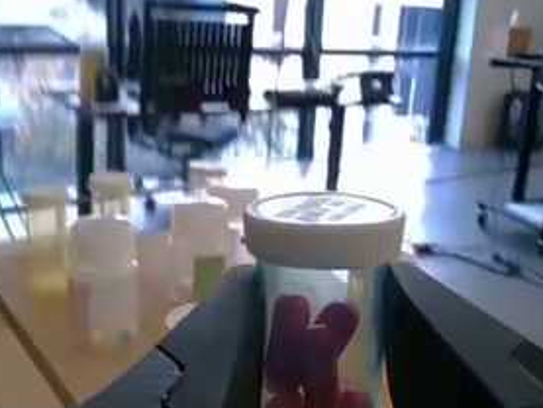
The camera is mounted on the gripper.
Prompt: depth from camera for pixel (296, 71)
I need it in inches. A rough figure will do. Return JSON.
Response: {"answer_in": 172}

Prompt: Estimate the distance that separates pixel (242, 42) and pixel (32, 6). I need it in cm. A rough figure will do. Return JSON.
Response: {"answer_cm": 154}

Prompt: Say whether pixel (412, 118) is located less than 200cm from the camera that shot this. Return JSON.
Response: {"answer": false}

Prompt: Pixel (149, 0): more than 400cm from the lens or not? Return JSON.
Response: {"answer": false}

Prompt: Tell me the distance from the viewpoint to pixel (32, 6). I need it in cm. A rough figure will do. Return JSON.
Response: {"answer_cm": 338}

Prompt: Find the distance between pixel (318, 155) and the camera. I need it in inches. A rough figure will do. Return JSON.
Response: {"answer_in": 175}

